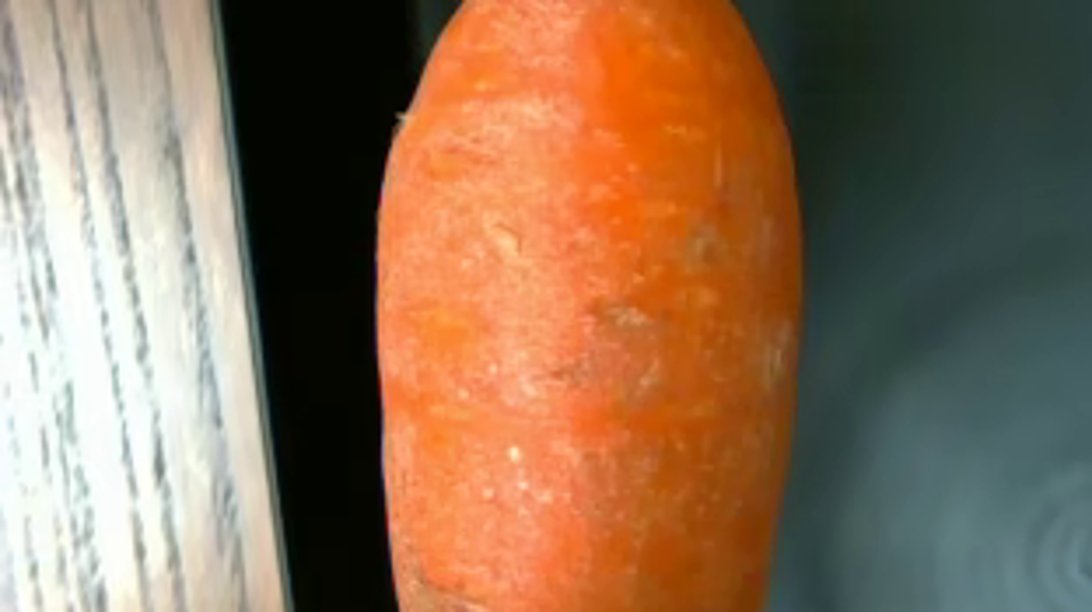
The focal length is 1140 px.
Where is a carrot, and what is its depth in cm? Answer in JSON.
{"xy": [586, 204], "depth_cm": 7.0}
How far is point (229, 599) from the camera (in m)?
0.153
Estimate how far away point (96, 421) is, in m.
0.151
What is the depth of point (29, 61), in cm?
14.4
